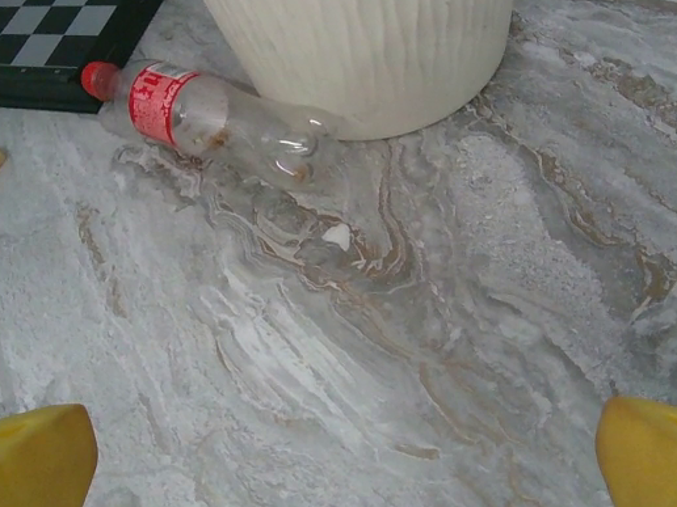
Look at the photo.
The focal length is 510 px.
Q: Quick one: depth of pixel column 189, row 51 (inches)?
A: ~19.1 inches.
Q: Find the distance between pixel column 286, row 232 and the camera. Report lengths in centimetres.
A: ~36.9 centimetres.
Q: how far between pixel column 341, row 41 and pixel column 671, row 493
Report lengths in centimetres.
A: ~27.8 centimetres.
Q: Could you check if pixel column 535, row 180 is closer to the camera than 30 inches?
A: Yes.
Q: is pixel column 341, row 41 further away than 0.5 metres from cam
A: No.
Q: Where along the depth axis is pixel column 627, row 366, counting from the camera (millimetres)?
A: ~283 millimetres.
